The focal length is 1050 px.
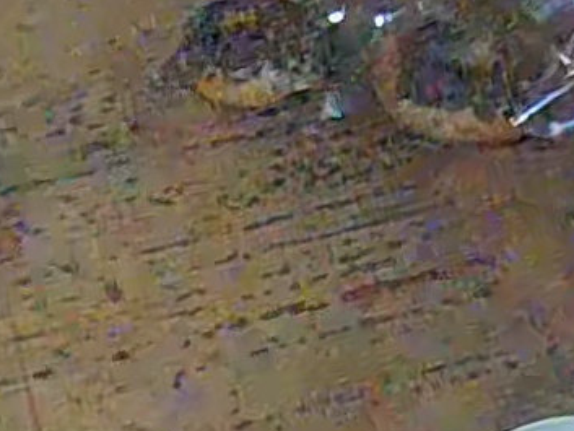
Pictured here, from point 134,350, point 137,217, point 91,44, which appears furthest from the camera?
point 91,44

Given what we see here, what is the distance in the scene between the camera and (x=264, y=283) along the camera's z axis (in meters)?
0.514

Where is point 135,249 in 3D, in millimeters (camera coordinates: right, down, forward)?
(-76, 17, 523)

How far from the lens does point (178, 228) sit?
0.534 meters

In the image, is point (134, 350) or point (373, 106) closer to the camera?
point (134, 350)

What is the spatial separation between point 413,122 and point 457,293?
0.104 m

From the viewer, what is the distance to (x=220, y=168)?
559 millimetres

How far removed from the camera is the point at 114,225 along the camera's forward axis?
20.95 inches

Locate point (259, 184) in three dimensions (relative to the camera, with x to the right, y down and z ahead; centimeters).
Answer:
(-1.5, -1.6, 55.6)

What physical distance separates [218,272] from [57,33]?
0.688ft

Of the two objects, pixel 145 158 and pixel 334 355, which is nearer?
pixel 334 355

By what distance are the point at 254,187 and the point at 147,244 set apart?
67 mm

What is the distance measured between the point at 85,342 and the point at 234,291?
0.076m

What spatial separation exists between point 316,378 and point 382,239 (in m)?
0.093

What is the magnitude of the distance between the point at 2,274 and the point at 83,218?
0.052 meters

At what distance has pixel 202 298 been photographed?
50.6 centimetres

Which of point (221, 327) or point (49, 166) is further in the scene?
point (49, 166)

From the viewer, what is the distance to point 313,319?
500 millimetres

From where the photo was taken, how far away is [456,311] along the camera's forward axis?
0.513 m

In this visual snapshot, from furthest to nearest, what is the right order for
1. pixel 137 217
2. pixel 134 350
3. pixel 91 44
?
pixel 91 44
pixel 137 217
pixel 134 350

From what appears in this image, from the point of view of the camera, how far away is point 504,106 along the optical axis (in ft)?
1.863

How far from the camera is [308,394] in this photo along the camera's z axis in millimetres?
473

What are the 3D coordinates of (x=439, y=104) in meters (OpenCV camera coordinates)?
(0.082, -0.059, 0.575)
